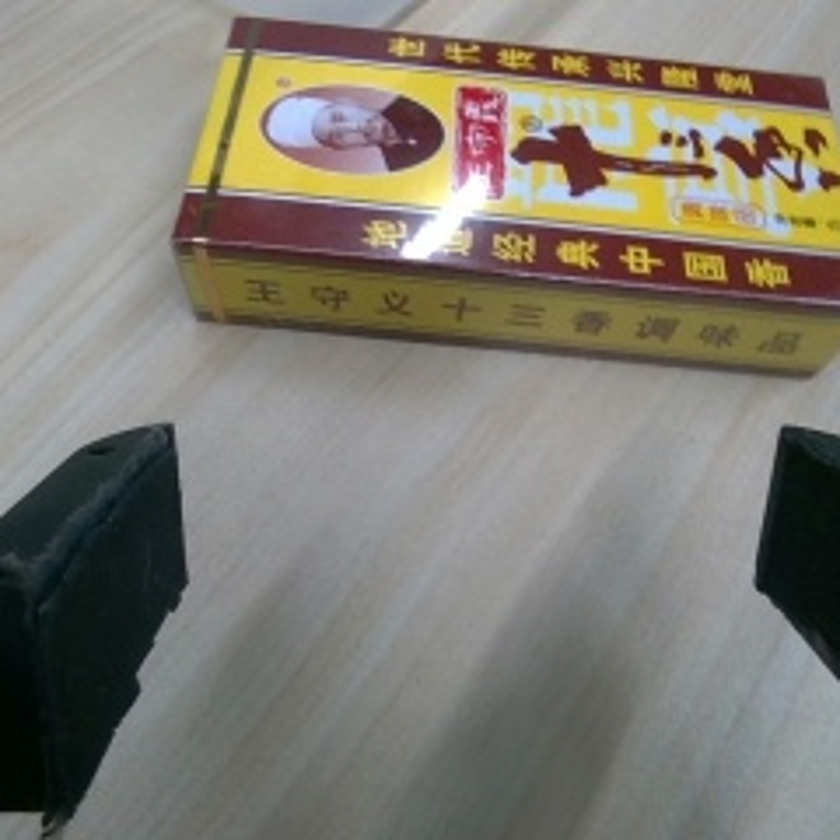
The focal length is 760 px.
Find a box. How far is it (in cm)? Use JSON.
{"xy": [463, 190], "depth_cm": 13.2}
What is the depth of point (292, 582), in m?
0.127
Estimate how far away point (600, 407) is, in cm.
14.4
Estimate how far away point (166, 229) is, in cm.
15.7
